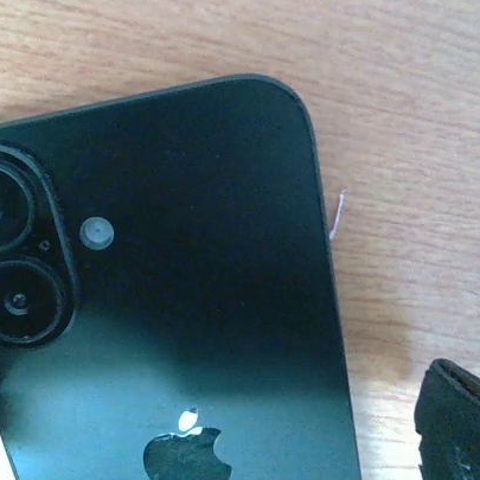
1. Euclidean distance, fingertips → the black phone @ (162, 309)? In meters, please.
0.018
